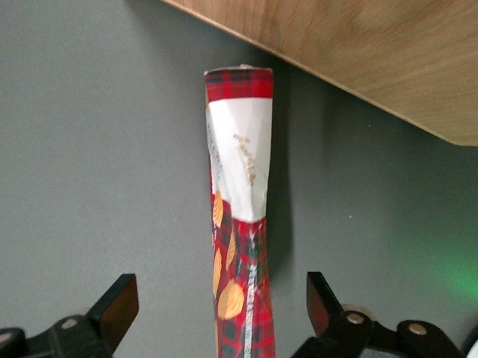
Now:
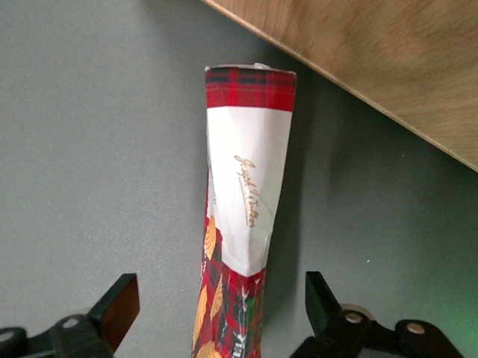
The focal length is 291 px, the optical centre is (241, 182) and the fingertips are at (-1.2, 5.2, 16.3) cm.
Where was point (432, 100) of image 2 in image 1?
[379, 78]
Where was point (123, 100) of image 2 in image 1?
[131, 103]
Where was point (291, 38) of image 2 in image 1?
[266, 38]
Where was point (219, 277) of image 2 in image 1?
[230, 235]
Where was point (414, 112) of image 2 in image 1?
[370, 89]
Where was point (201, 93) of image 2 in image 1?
[196, 91]
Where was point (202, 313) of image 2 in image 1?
[218, 269]
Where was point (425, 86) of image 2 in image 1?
[371, 68]
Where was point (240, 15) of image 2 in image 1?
[223, 23]
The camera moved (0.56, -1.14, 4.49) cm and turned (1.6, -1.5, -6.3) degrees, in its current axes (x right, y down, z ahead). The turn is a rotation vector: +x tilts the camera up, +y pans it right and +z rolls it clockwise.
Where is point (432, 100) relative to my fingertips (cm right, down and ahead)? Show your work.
Same point in image 1: (379, 78)
Lens distortion: small
Without the rotation = (379, 78) rotated by (-1.6, 1.5, 6.3) degrees = (397, 102)
Shift in x = 397 - 432 = -35 px
Pixels from centre = 397 - 241 = 156 px
Depth = (focal length * move right - pixels from centre * move ahead) / shift = (291 * 0.56 - 156 * 4.49) / (-35) = (162.96 - 700.44) / (-35) = -537.48 / (-35) = 15.4 cm
Right of the camera ≈ 10.3 cm
Down from the camera ≈ -4.4 cm
Offset = (right, down, depth) - fingertips = (10.3, -4.4, 15.4) - (-1.2, 5.2, 16.3) = (11.5, -9.6, -0.9) cm
If I closed now, would that point be between the fingertips? no
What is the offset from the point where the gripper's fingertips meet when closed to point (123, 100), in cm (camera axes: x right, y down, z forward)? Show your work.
Same point in image 1: (131, 103)
Lens distortion: small
Without the rotation = (131, 103) rotated by (-1.6, 1.5, 6.3) degrees = (149, 101)
Shift in x = 149 - 123 = 26 px
Pixels from centre = 149 - 241 = -92 px
Depth = (focal length * move right - pixels from centre * move ahead) / shift = (291 * 0.56 - (-92) * 4.49) / 26 = (162.96 - (-413.08)) / 26 = 576.04 / 26 = 22.2 cm
Right of the camera = (x - centre x) * depth / focal length = (123 - 241) * 22.2 / 291 = -9.0 cm
Down from the camera = (y - centre y) * depth / focal length = (100 - 182) * 22.2 / 291 = -6.3 cm
Offset = (right, down, depth) - fingertips = (-9.0, -6.3, 22.2) - (-1.2, 5.2, 16.3) = (-7.8, -11.5, 5.9) cm
If I closed now, would that point be between the fingertips? no
